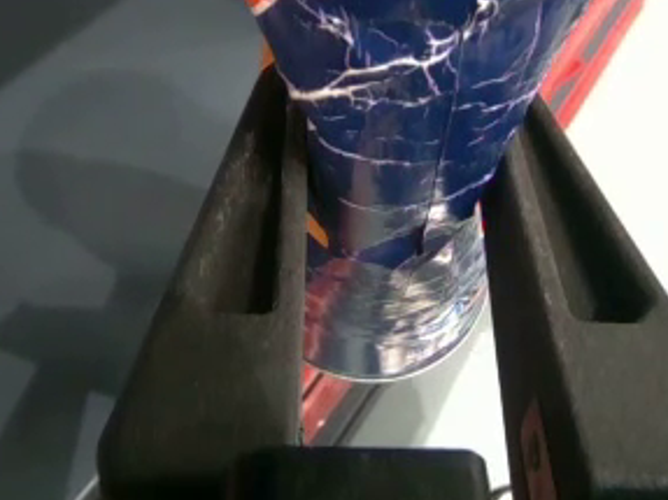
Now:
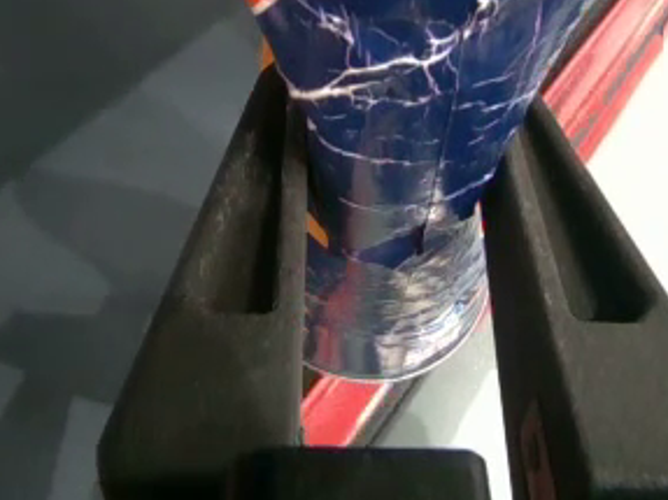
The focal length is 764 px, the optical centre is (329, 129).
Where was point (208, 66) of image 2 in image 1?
[166, 2]
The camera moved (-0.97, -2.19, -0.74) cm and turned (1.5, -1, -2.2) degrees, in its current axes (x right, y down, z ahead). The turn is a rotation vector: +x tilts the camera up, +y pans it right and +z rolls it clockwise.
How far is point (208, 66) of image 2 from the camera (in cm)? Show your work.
Match in image 1: (166, 2)
Lens distortion: small
Without the rotation = (166, 2) rotated by (-1.5, 1, 2.2) degrees = (185, 17)
Disparity in y = 17 - 66 = -49 px
Pixels from centre = 17 - 129 = -112 px
Depth = (focal length * move down - pixels from centre * move ahead) / disparity = (764 * (-2.19) - (-112) * (-0.74)) / (-49) = (-1673.16 - 82.88) / (-49) = -1756.04 / (-49) = 35.8 cm
